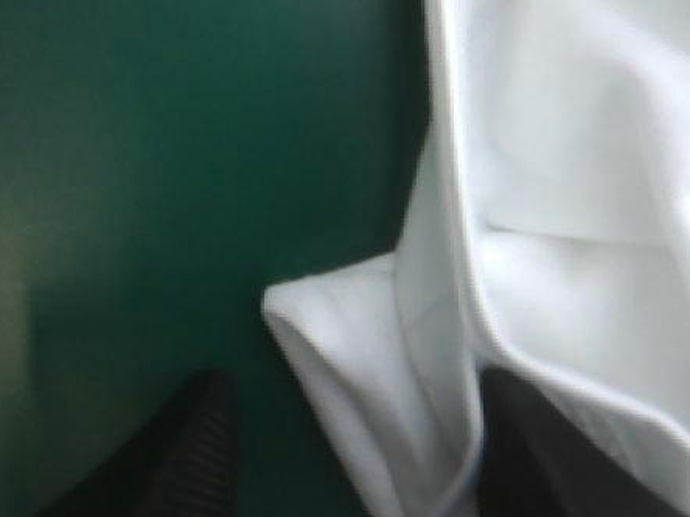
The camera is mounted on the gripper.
In this image, is point (20, 416) over 21 cm away from the camera? nope
Depth to the pale sheen seen at (6, 261), please. Measure in cm. Approximately 11.6 cm.
Compute the depth of point (255, 221) in camera coordinates. Measure in cm. Roughly 11.6 cm from the viewpoint.
Depth estimate for point (679, 111), please. Measure in cm. Point (679, 111) sits about 10.8 cm away.
Work out how far point (521, 256) is from the camera's viewpoint. Measure in cm. 11.6 cm, roughly.
From this vantage point, how far off is point (241, 78)? Measure in cm. Maybe 11.0 cm.
